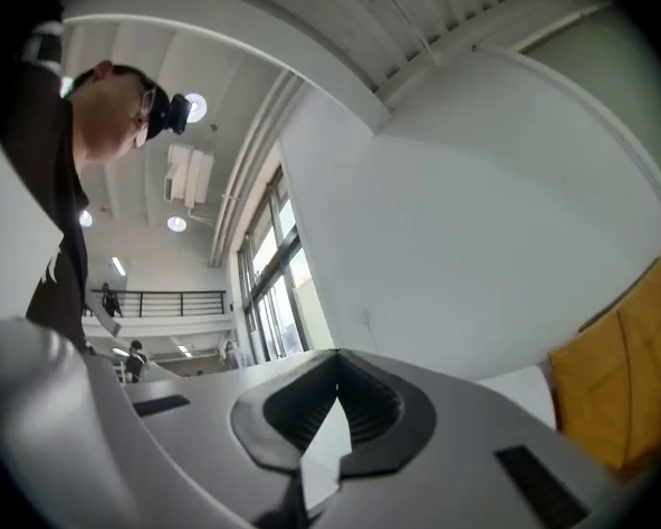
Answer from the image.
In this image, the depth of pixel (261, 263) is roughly 387 cm.
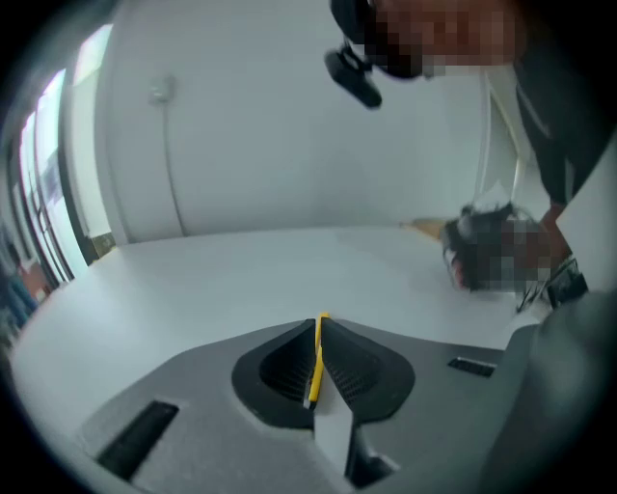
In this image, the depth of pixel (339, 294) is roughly 24 cm.
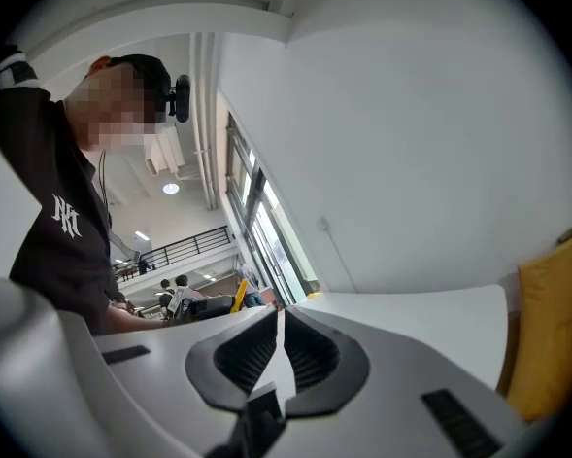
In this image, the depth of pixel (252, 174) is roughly 258 cm.
